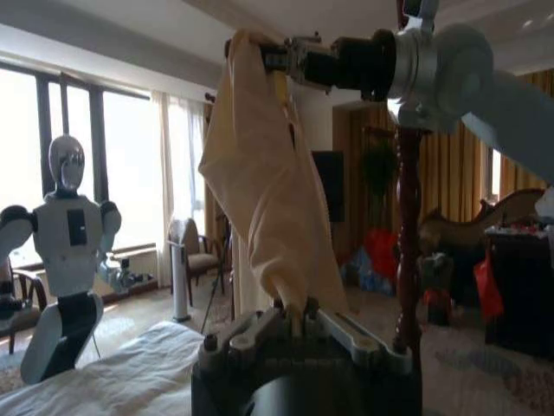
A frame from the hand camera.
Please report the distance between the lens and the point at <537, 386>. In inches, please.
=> 83.8 inches.
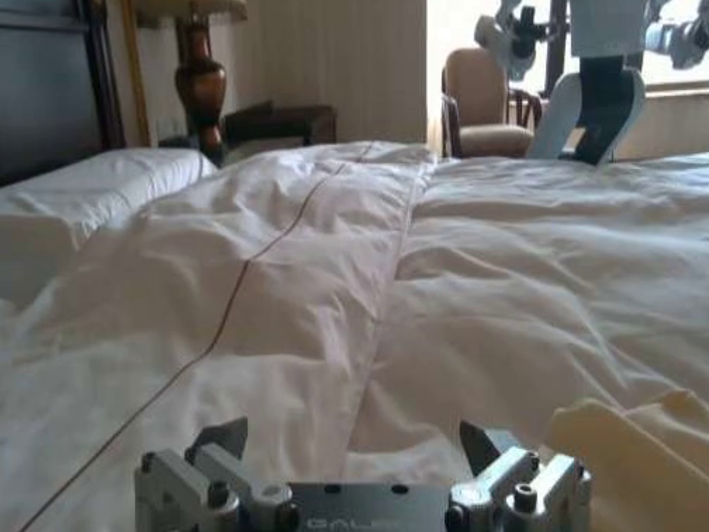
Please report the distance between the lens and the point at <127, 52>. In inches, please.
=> 68.0 inches.
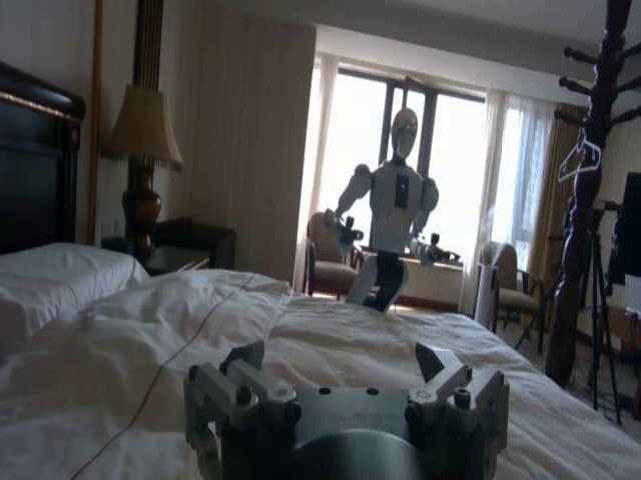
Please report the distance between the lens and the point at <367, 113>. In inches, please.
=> 182.7 inches.
